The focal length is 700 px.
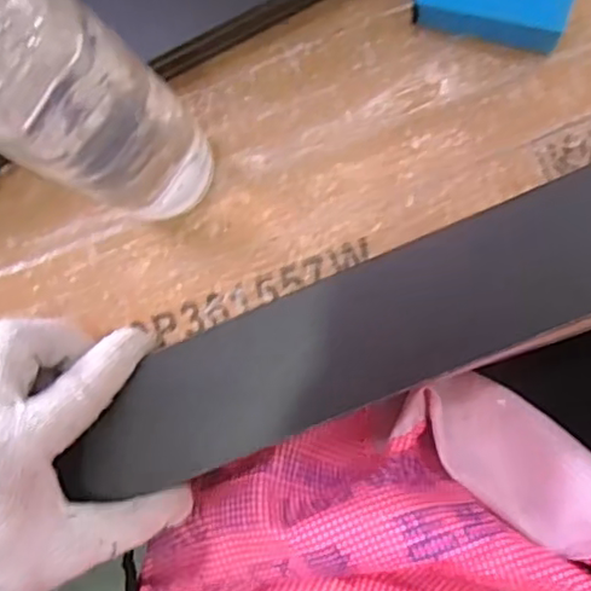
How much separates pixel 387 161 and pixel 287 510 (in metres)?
0.18

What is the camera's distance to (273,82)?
13.53 inches

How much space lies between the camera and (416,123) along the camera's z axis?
0.33 meters

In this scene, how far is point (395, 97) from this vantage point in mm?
335

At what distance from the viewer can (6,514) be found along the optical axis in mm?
292

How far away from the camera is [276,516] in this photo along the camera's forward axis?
35.2cm

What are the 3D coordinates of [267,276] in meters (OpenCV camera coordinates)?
(-0.013, -0.009, 0.339)

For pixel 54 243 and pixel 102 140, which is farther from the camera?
pixel 54 243

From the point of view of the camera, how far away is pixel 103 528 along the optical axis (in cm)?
31.5

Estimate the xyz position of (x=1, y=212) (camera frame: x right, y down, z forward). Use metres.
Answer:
(-0.150, -0.042, 0.364)

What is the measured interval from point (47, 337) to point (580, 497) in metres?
0.26

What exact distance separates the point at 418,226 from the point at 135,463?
17.3 cm

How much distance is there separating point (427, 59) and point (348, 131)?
0.05 metres

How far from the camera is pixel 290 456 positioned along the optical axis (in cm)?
37.2

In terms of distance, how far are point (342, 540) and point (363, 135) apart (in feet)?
0.65

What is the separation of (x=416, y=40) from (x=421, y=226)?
88 millimetres

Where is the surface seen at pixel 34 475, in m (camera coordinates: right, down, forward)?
(-0.112, 0.077, 0.297)

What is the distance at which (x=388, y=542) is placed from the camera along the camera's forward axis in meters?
0.34

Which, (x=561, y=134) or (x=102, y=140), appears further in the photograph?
(x=561, y=134)

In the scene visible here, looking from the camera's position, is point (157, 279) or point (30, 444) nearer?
point (30, 444)

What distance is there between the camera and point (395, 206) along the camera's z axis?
1.087 feet

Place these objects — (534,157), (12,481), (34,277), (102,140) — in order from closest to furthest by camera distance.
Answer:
(102,140) < (12,481) < (534,157) < (34,277)

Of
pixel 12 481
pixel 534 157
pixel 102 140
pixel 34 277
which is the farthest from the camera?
pixel 34 277
